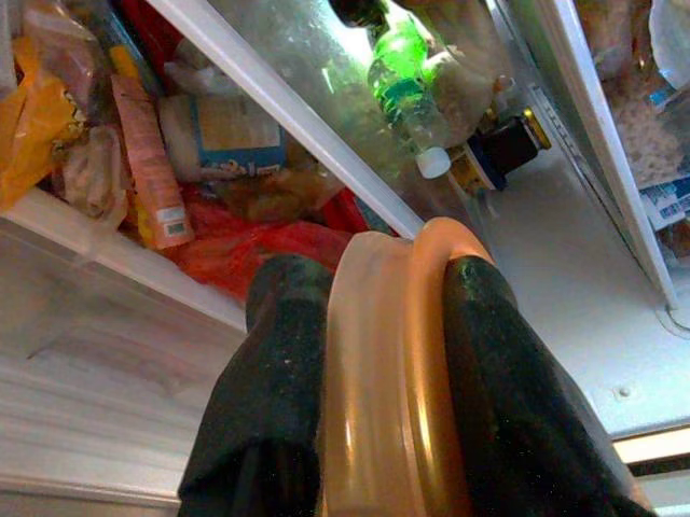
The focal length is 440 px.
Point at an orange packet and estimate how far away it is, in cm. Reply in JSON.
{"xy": [156, 187], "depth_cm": 36.1}
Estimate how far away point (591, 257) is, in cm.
54.3
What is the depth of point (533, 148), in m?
0.620
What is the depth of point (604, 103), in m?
0.267
